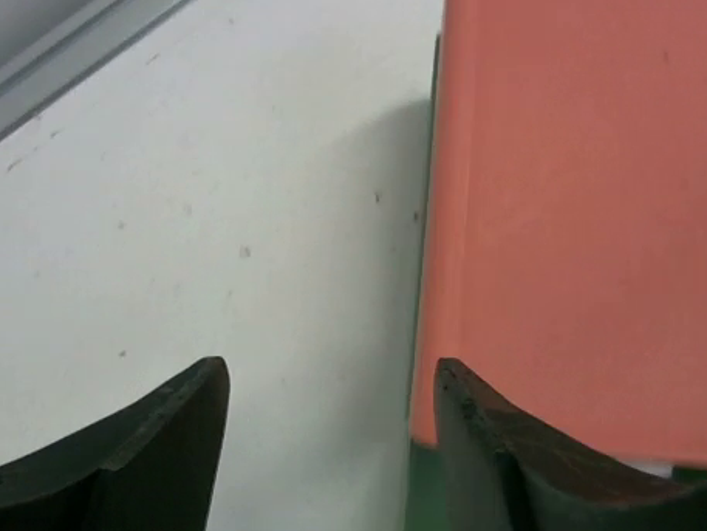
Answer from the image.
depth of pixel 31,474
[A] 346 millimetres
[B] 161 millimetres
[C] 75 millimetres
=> C
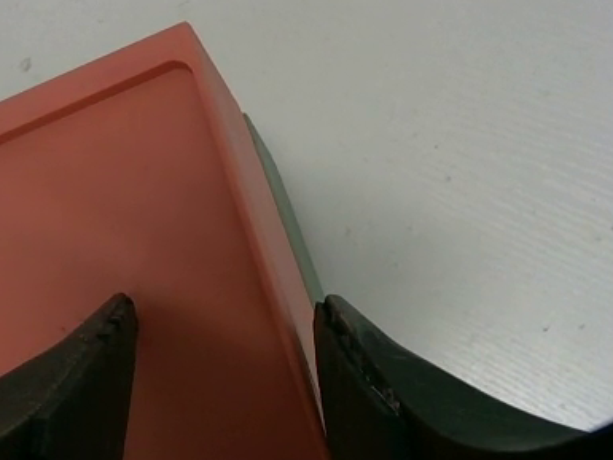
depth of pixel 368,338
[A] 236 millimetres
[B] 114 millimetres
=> B
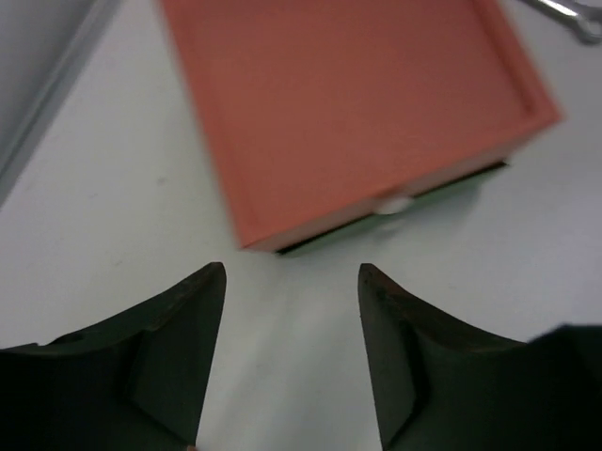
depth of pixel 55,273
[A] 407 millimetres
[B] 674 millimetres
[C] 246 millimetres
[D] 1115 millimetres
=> A
